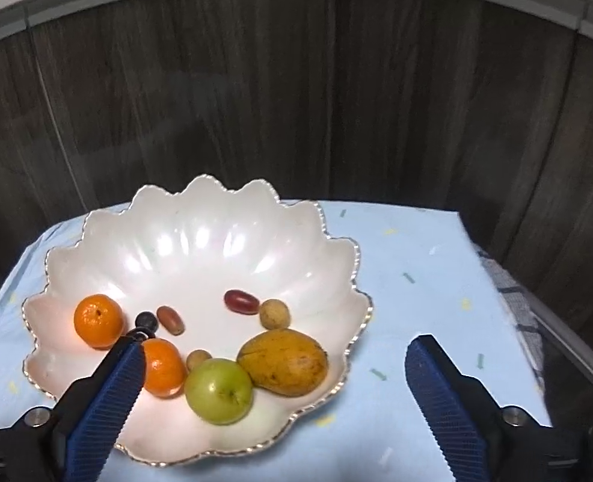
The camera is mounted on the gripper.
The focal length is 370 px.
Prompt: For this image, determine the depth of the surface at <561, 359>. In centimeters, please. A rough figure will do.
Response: 37 centimeters.

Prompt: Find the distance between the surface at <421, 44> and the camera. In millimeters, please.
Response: 397 millimeters.

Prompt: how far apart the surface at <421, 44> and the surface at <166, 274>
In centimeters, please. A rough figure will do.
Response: 40 centimeters.

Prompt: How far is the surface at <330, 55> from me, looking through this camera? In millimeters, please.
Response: 552 millimeters.

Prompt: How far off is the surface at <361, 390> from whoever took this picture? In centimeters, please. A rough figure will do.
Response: 27 centimeters.

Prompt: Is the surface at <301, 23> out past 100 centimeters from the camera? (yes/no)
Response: No.

